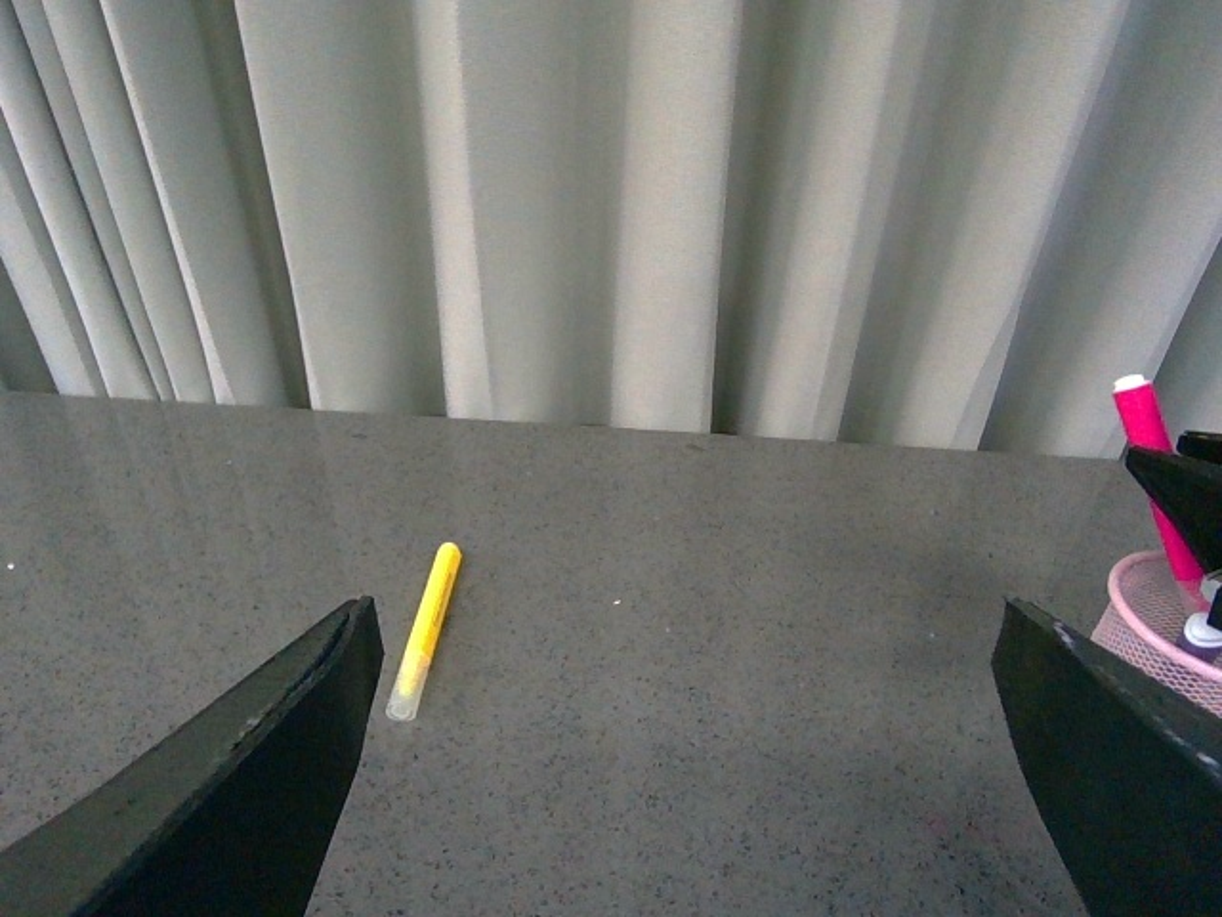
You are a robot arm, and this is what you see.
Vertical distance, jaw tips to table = 0.250 metres
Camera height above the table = 0.321 metres
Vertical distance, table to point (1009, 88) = 0.283 metres
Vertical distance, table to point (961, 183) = 0.216 metres
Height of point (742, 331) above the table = 0.085 metres
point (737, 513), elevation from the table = 0.000 metres
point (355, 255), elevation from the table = 0.141 metres
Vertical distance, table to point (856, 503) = 0.000 metres
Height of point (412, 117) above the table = 0.244 metres
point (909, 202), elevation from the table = 0.197 metres
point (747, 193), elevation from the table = 0.199 metres
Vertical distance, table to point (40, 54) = 0.276 metres
